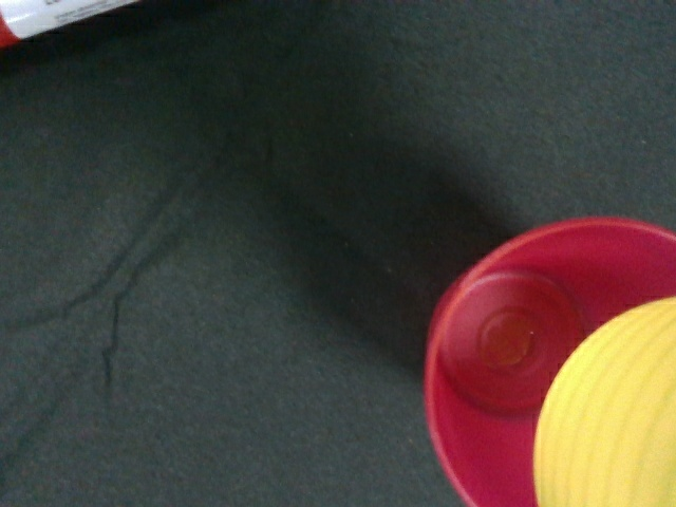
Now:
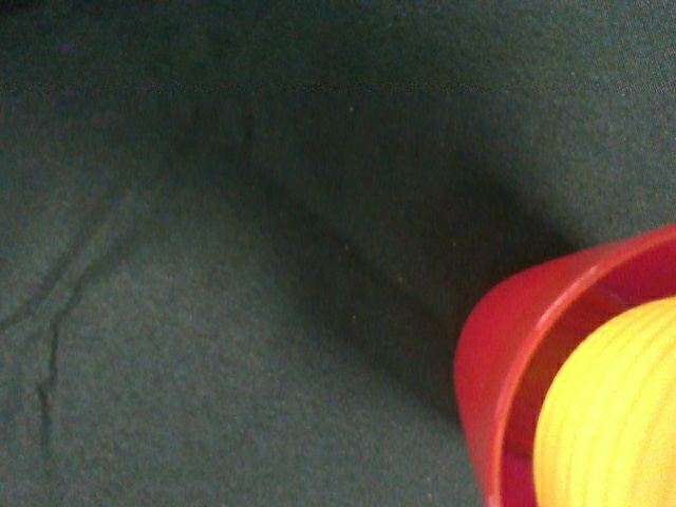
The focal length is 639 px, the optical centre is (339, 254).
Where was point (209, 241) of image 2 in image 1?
[238, 238]
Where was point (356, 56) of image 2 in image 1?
[356, 93]
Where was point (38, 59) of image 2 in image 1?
[103, 92]
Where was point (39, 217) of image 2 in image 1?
[104, 217]
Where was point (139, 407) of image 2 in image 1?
[182, 368]
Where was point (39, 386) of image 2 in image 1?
[103, 351]
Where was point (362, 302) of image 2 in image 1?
[359, 288]
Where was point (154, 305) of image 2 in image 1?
[194, 289]
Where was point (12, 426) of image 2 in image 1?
[81, 383]
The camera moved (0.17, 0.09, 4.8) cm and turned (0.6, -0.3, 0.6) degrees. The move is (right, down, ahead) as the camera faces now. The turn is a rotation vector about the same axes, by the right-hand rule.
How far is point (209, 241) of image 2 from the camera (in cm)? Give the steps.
Same point in image 1: (238, 238)
Lens distortion: small
With the camera's turn undone = (238, 238) rotated by (-0.6, 0.3, -0.6) degrees = (241, 246)
Disparity in x = 241 - 209 = 32 px
Pixels from centre = 241 - 339 = -98 px
Depth = (focal length * move right - pixels from centre * move ahead) / disparity = (639 * 0.17 - (-98) * 4.8) / 32 = (108.63 - (-470.4)) / 32 = 579.03 / 32 = 18.1 cm
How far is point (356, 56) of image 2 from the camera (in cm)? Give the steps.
Same point in image 1: (356, 93)
Lens distortion: small
With the camera's turn undone = (356, 93) rotated by (-0.6, 0.3, -0.6) degrees = (358, 100)
Disparity in y = 100 - 56 = 44 px
Pixels from centre = 100 - 254 = -154 px
Depth = (focal length * move down - pixels from centre * move ahead) / disparity = (639 * 0.09 - (-154) * 4.8) / 44 = (57.51 - (-739.2)) / 44 = 796.71 / 44 = 18.1 cm
